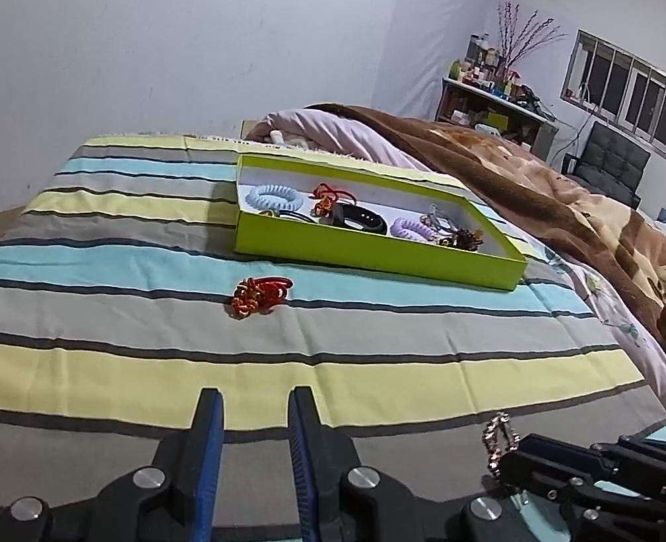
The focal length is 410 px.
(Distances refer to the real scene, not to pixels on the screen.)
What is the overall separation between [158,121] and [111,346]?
1.30 metres

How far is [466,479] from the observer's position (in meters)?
0.18

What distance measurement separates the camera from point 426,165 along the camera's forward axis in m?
0.82

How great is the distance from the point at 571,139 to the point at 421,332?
267.5cm

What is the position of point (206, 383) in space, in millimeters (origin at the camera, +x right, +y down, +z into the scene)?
(-63, 57, 192)

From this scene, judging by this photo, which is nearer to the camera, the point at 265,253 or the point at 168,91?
the point at 265,253

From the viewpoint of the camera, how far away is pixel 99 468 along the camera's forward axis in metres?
0.13

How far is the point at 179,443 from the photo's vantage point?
0.08m

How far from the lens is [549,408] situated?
0.25 m

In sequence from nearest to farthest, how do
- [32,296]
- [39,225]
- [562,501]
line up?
[562,501]
[32,296]
[39,225]

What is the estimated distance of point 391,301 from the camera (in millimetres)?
303

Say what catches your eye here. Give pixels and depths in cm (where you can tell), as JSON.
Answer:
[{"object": "lilac spiral hair tie", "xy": [412, 227]}, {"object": "brown fleece blanket", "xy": [557, 211], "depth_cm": 83.0}, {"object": "pale blue spiral hair tie", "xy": [274, 197]}, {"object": "black band", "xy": [359, 219]}]

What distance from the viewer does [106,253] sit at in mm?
252

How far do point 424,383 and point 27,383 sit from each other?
22.2 centimetres

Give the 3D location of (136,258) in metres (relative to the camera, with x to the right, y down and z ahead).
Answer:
(-0.135, -0.010, 0.258)

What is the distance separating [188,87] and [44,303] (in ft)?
4.27

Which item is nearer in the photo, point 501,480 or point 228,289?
point 501,480

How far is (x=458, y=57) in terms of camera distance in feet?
7.74
